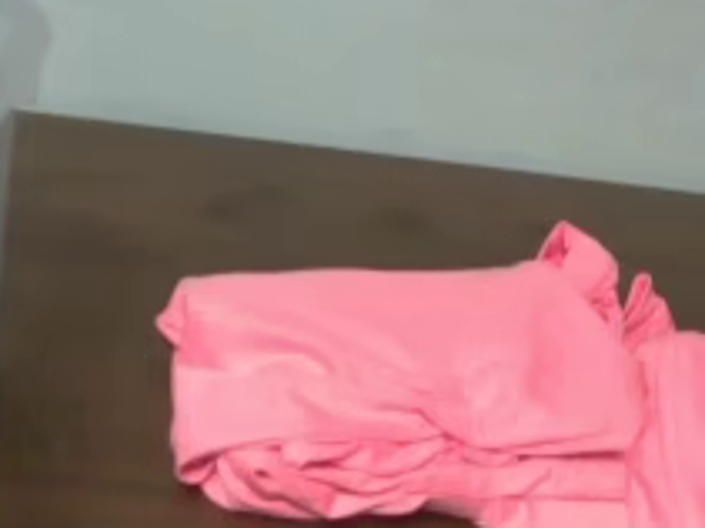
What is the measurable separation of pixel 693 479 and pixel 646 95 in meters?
0.31

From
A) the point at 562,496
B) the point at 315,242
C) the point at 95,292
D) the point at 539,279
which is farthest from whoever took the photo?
the point at 315,242

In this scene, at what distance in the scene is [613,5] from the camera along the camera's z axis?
0.59 meters

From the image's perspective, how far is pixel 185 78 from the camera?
23.55 inches

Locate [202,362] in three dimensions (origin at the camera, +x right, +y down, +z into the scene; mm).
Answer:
(-53, 34, 374)

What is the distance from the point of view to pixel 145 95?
602mm

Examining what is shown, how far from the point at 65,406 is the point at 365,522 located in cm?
11.7

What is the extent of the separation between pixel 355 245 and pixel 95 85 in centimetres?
18.3

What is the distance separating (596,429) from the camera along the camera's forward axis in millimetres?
354

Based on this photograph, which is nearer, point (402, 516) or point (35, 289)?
point (402, 516)

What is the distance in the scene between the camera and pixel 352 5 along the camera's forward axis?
58.5cm

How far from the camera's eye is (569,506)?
35.5 cm

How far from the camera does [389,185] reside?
59.0 centimetres

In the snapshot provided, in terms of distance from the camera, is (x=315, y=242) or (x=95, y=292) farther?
(x=315, y=242)

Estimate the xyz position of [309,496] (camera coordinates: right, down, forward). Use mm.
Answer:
(-14, 74, 341)

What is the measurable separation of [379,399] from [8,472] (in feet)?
0.41

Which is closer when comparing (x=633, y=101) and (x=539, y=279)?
(x=539, y=279)

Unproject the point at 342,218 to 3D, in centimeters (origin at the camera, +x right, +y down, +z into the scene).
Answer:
(-0.6, -2.2, 54.6)

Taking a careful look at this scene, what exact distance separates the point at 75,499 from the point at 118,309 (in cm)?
11.6

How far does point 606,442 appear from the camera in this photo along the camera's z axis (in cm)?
35.3

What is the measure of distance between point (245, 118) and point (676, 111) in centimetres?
24.3

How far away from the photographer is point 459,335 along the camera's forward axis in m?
0.38

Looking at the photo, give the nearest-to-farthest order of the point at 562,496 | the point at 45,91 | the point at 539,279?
the point at 562,496 → the point at 539,279 → the point at 45,91
